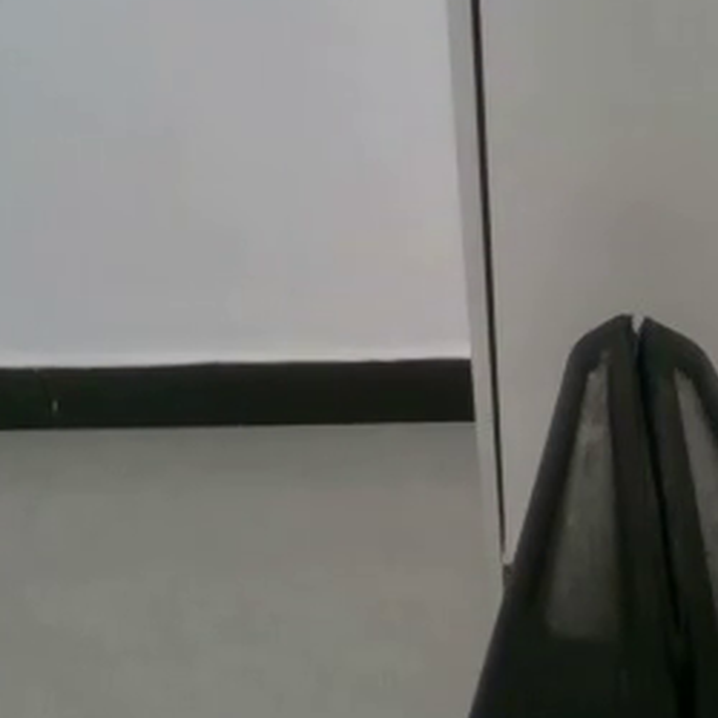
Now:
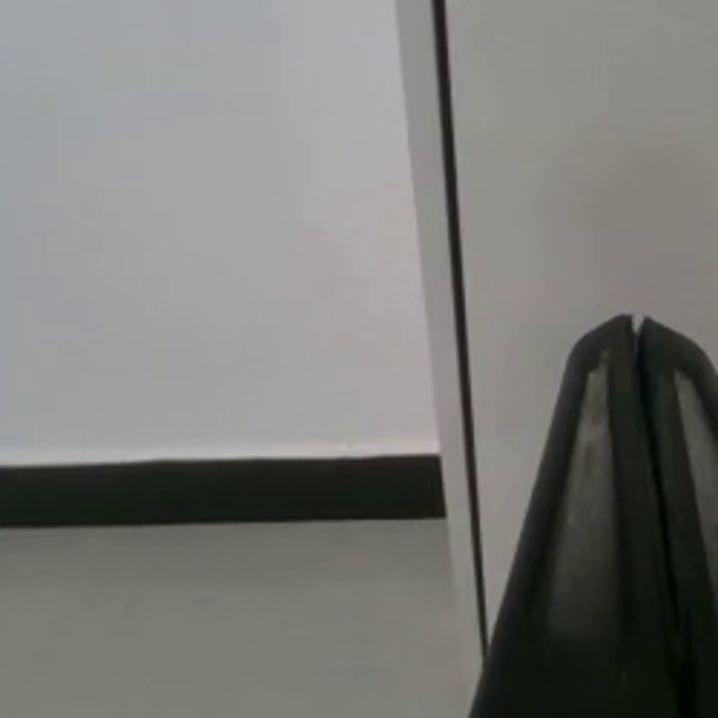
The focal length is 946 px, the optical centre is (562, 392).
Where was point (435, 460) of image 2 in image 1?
[464, 371]
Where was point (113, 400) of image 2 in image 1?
[169, 305]
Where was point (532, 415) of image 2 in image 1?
[551, 221]
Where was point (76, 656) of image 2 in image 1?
[136, 532]
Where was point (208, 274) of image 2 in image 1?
[258, 184]
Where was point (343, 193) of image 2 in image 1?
[378, 109]
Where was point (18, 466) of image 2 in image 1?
[82, 368]
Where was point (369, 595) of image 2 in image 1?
[395, 482]
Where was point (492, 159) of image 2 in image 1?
out of view
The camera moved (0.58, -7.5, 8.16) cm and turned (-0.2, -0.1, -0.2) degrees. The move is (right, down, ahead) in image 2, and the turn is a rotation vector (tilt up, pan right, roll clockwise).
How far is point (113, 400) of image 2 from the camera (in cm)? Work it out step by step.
In image 1: (169, 305)
Lens distortion: small
With the camera's turn undone = (169, 305) rotated by (0.2, 0.1, 0.2) degrees = (171, 300)
Parallax in y = 300 − 400 = -100 px
Pixels from centre = 300 − 392 = -92 px
Depth = (focal length × move down − pixels from centre × move ahead) ÷ parallax = (946 × (-7.5) − (-92) × 8.16) ÷ (-100) = (-7095 − (-750.72)) ÷ (-100) = -6344.28 ÷ (-100) = 63.4 cm
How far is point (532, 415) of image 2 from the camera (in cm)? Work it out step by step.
In image 1: (551, 221)
Lens distortion: small
With the camera's turn undone = (551, 221) rotated by (0.2, 0.1, 0.2) degrees = (553, 218)
Parallax in y = 218 − 415 = -197 px
Pixels from centre = 218 − 392 = -174 px
Depth = (focal length × move down − pixels from centre × move ahead) ÷ parallax = (946 × (-7.5) − (-174) × 8.16) ÷ (-197) = (-7095 − (-1419.84)) ÷ (-197) = -5675.16 ÷ (-197) = 28.8 cm
